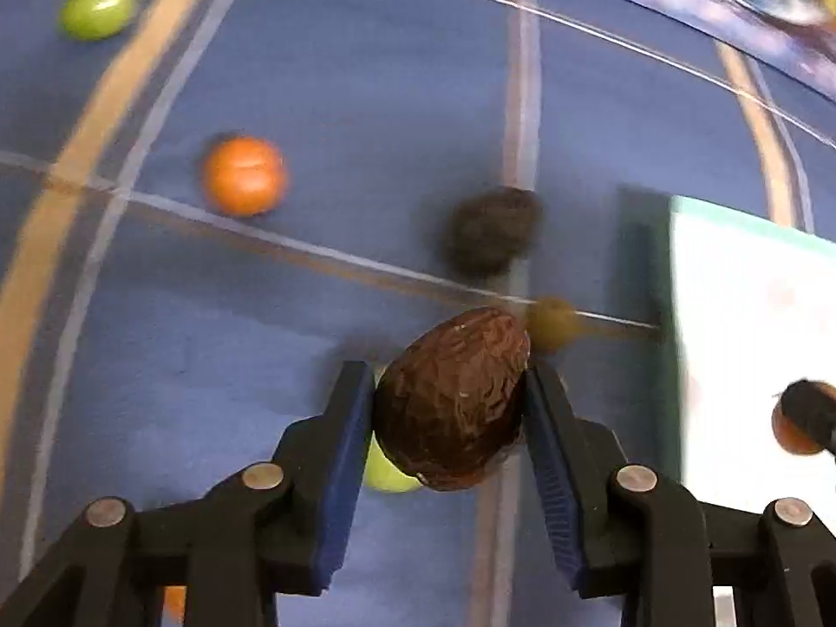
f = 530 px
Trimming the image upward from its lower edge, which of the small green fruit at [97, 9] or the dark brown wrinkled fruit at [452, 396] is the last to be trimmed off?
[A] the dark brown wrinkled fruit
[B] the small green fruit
B
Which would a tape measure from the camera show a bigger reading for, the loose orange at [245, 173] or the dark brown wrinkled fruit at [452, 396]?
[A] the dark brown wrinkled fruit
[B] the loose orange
B
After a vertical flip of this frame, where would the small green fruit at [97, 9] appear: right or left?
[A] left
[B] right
A
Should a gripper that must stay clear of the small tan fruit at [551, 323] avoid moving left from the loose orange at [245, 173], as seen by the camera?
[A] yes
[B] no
B
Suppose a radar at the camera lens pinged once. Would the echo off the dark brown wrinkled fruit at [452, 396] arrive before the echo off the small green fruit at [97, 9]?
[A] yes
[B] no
A
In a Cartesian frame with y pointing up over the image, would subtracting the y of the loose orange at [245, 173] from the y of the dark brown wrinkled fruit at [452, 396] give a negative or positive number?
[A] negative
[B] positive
A
